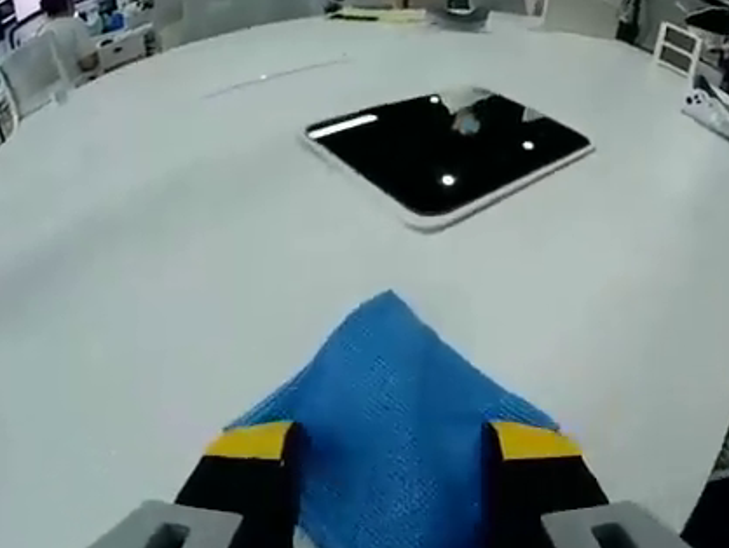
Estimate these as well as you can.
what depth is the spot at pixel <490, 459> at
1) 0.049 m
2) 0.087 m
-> 2) 0.087 m
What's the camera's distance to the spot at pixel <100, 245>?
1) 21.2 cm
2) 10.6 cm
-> 1) 21.2 cm
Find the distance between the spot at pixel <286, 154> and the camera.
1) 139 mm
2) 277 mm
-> 2) 277 mm
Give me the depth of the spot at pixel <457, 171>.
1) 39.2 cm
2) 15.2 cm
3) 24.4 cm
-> 3) 24.4 cm
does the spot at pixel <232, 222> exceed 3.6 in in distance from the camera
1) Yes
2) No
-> 1) Yes
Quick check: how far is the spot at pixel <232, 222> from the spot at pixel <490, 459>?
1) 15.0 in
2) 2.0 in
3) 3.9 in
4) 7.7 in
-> 4) 7.7 in
